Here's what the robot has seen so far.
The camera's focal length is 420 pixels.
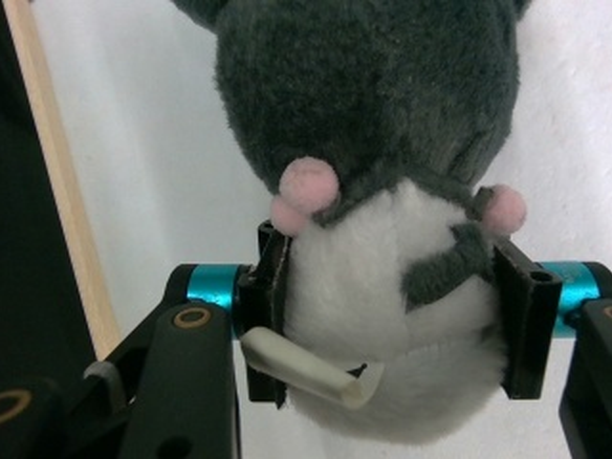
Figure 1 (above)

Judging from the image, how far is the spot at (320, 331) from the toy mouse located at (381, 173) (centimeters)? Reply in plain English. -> roughly 3.2cm
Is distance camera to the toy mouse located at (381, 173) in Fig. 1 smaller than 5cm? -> no
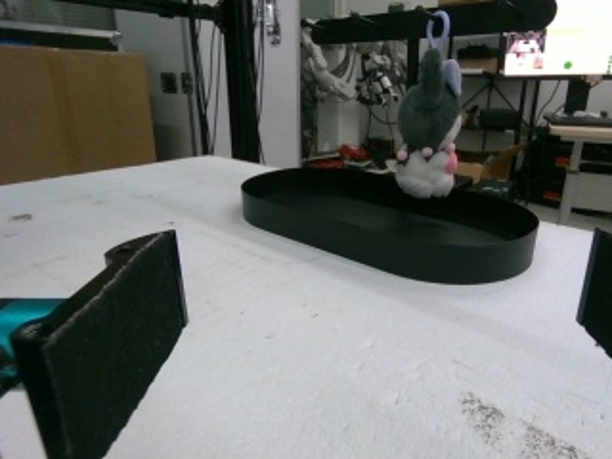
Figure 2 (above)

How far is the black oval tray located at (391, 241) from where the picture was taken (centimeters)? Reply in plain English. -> About 29.4cm from the camera.
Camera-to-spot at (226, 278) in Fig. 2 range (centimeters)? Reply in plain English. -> 30.2cm from the camera.
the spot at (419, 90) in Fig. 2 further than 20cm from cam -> yes
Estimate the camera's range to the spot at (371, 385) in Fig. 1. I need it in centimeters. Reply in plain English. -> Close to 7.4cm.
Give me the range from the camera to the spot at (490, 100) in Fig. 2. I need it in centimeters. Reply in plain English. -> About 293.5cm.
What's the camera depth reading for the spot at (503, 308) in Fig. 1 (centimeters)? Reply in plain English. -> Roughly 8.1cm from the viewpoint.
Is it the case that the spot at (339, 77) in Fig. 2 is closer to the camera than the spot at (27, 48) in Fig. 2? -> no
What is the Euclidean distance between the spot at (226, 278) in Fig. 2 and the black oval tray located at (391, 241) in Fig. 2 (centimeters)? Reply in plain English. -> approx 12.0cm
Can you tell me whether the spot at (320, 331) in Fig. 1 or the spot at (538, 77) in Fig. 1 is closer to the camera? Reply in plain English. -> The spot at (320, 331) in Fig. 1 is closest.
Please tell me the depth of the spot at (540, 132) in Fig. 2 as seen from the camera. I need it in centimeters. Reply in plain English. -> It's about 233.7cm away.
